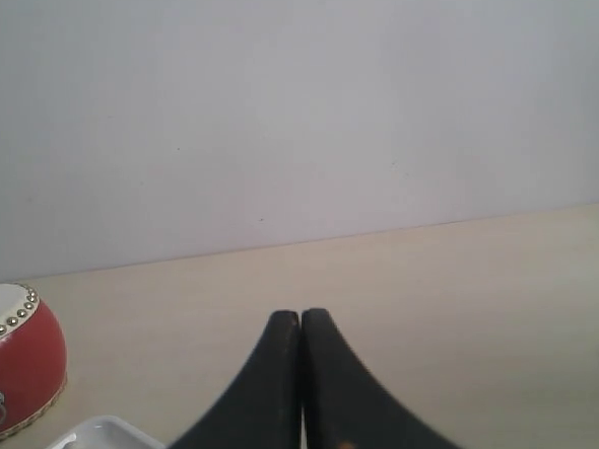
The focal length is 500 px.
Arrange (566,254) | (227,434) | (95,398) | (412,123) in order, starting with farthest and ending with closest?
(412,123) → (566,254) → (95,398) → (227,434)

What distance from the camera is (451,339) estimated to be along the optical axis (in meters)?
0.472

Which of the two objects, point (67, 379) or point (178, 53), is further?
point (178, 53)

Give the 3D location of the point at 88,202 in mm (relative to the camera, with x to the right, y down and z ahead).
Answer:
(-306, -33, 725)

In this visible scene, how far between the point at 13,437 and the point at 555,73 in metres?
0.695

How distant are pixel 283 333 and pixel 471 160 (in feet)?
2.027

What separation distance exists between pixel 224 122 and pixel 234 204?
12.0cm

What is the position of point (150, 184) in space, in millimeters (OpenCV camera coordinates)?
(-211, -56, 708)

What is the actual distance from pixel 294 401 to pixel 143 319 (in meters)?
0.547

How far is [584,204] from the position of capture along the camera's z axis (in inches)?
26.89

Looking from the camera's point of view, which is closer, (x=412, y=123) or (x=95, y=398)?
(x=95, y=398)

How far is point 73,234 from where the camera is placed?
29.52 inches

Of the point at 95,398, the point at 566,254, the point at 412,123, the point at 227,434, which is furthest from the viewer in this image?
the point at 412,123

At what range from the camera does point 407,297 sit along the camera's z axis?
0.548m

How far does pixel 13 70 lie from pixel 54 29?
0.082m

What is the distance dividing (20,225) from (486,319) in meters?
0.655

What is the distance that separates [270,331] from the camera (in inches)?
4.09

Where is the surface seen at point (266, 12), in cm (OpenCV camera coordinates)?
(-4.0, -25.7, 60.0)

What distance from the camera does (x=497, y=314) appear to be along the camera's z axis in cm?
49.5

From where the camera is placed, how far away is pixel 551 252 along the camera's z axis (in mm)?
586

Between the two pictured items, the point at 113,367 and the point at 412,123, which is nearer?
the point at 113,367

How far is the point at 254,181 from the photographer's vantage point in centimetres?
69.7

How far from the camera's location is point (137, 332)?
57.5 cm
